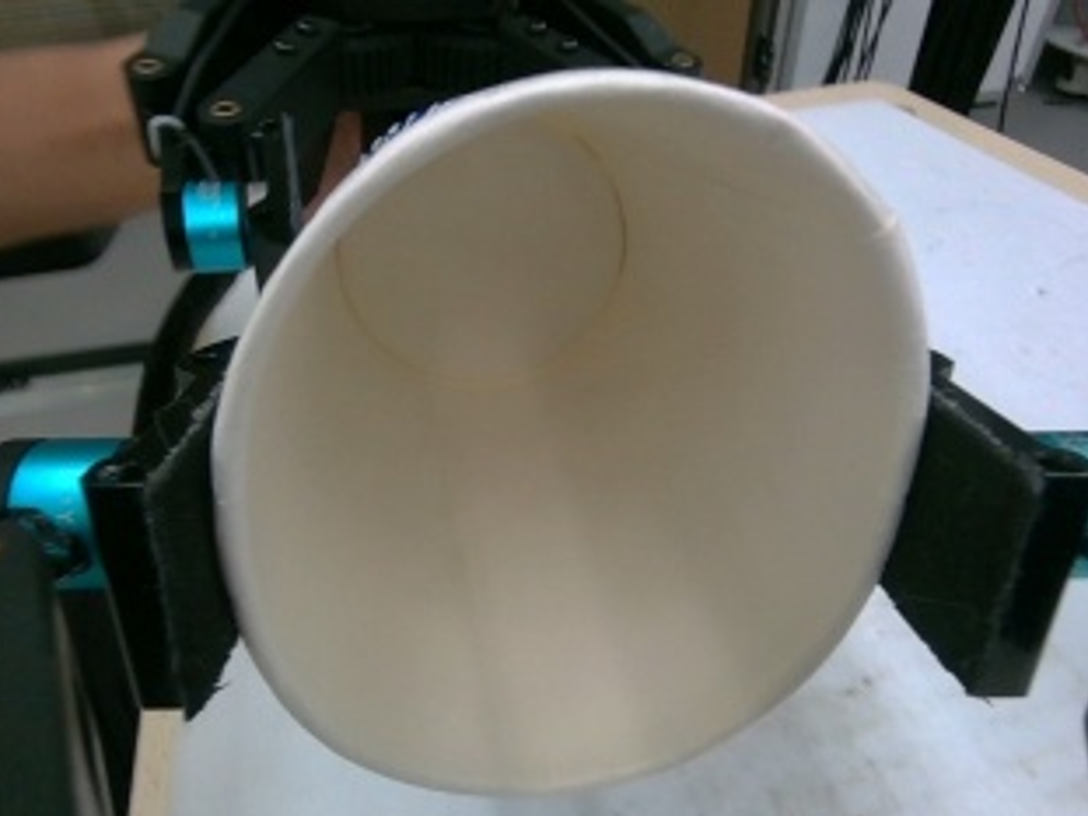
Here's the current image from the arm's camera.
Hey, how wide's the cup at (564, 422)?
The cup at (564, 422) is roughly 8.1 centimetres across.
